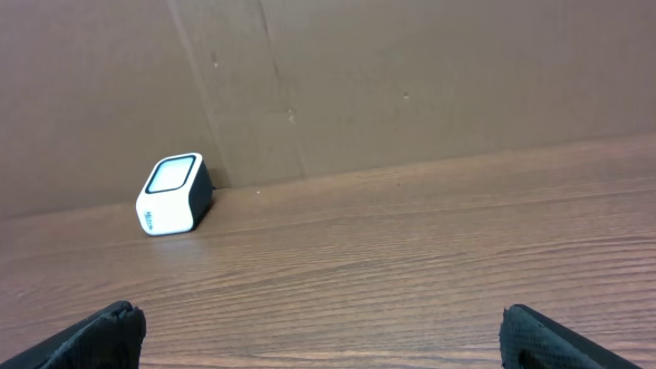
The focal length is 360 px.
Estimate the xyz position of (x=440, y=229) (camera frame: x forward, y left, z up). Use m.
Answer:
(0.433, -0.135, -0.054)

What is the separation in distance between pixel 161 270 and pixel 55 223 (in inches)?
16.02

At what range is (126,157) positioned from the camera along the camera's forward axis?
0.70 metres

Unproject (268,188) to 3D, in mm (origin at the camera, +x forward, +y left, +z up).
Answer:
(650, 107, -8)

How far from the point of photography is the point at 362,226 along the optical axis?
0.47m

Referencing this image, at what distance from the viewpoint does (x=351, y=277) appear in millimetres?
388

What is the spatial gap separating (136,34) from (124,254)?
1.171ft

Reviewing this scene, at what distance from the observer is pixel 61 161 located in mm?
734

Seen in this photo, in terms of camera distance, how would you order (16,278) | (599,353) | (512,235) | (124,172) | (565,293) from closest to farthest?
(599,353) < (565,293) < (512,235) < (16,278) < (124,172)

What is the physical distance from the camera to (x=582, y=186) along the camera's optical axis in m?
0.45

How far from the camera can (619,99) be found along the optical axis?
20.79 inches

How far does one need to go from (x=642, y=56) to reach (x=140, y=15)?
74.9 cm

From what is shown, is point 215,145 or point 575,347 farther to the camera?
point 215,145

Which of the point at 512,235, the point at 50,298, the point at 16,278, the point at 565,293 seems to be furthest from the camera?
the point at 16,278

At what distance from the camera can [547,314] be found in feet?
0.96

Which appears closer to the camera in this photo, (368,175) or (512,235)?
(512,235)

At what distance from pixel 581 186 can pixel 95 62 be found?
30.50 inches

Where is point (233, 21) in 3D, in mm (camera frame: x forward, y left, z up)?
(562, 146, 252)

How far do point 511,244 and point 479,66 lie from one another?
0.951 feet

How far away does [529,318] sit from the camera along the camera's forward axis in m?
0.08

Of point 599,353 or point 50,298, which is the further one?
point 50,298

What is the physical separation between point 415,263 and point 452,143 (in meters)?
0.28

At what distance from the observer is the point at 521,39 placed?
0.52 meters
